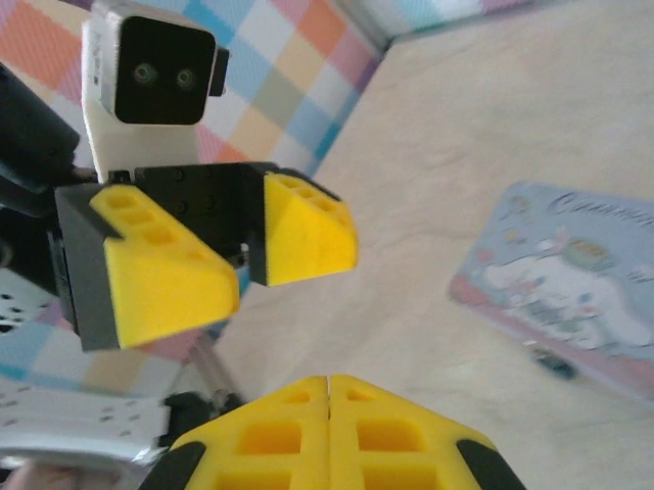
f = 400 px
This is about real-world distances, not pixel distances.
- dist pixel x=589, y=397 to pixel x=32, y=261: 41.5cm
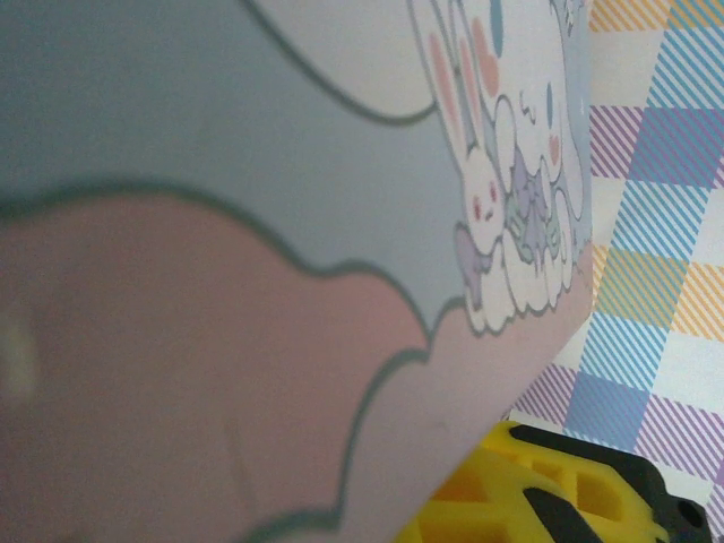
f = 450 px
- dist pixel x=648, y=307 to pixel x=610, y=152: 20.4cm
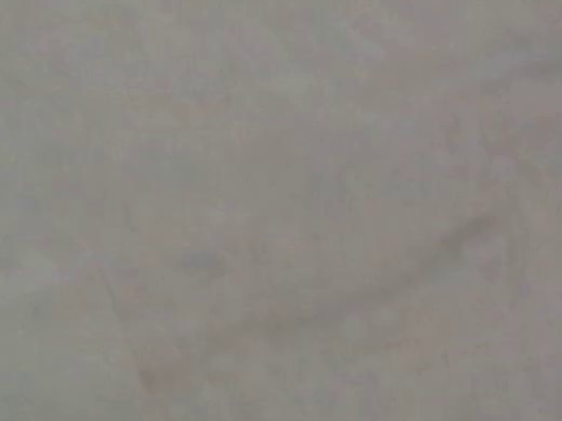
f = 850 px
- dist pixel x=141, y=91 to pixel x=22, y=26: 6.0cm
